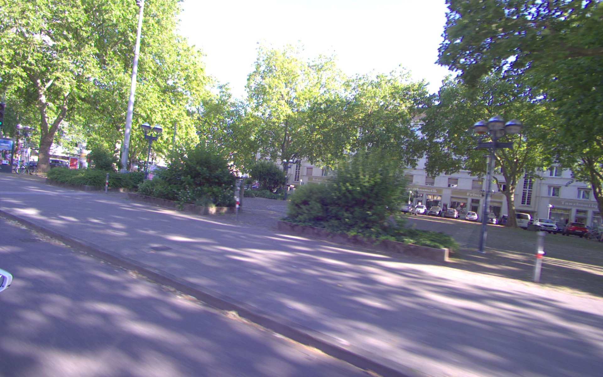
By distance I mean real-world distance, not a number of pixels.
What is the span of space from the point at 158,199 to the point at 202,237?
20.5 ft

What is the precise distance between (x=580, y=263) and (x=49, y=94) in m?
39.9

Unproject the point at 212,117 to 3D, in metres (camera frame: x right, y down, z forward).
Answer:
(-14.29, -11.97, 48.90)

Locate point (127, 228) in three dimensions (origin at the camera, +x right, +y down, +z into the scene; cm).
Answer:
(-428, 74, 756)

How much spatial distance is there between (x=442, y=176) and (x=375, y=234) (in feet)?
175

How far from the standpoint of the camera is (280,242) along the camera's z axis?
7.78 m

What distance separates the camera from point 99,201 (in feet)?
39.8

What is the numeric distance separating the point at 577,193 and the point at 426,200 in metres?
21.4

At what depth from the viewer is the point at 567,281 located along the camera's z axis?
22.2 ft

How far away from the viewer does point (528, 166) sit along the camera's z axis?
4053cm

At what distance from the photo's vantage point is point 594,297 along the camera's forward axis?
5721 mm

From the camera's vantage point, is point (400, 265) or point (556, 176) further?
point (556, 176)

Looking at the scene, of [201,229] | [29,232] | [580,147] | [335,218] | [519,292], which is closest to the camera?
[519,292]

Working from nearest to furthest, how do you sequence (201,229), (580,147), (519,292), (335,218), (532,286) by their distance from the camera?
(519,292), (532,286), (201,229), (335,218), (580,147)

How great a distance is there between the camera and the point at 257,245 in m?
7.19

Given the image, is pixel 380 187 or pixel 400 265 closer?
pixel 400 265

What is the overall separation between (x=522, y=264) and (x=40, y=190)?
61.7 feet

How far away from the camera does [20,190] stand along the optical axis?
13448mm

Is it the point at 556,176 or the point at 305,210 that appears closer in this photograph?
the point at 305,210

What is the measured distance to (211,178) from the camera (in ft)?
39.8

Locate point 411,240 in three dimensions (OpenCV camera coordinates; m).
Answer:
(2.69, 1.04, 7.65)

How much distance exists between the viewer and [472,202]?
57.9 meters

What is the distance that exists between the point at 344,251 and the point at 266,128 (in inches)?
1484
